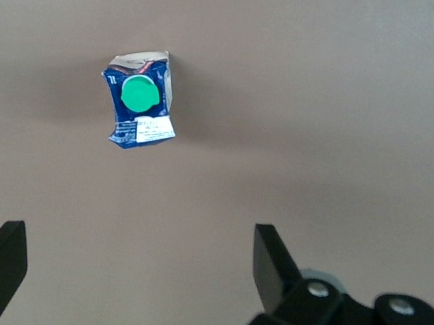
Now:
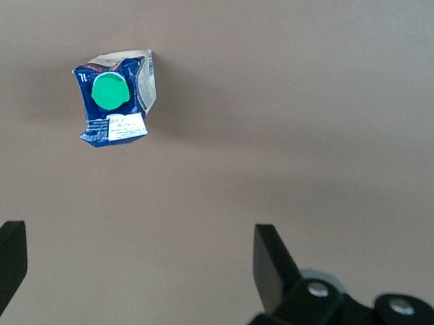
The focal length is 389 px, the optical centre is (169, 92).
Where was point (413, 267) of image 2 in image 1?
[418, 268]
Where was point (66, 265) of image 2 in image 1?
[78, 263]
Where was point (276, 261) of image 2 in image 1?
on the gripper
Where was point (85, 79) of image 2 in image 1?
[114, 81]
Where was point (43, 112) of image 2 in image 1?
[59, 111]
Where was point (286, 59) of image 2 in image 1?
[301, 63]
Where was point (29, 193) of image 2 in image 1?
[43, 191]
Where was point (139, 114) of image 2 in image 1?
[167, 117]
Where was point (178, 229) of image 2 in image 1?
[190, 228]
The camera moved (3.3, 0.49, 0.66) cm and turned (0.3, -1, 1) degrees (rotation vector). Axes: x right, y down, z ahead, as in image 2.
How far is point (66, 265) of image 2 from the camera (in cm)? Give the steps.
Match in image 1: (78, 263)
Lens distortion: small
With the camera's turn undone = (78, 263) rotated by (-0.3, 1, -1) degrees = (88, 266)
Parallax in x = 88 - 66 = 22 px
Pixels from centre = 88 - 169 = -81 px
Depth = (focal length * move right - pixels from centre * move ahead) / parallax = (389 * 3.3 - (-81) * 0.66) / 22 = (1283.7 - (-53.46)) / 22 = 1337.16 / 22 = 60.8 cm
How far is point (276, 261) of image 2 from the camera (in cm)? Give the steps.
Match in image 1: it moves with the camera, so can't triangulate
Estimated depth ~ 11.9 cm
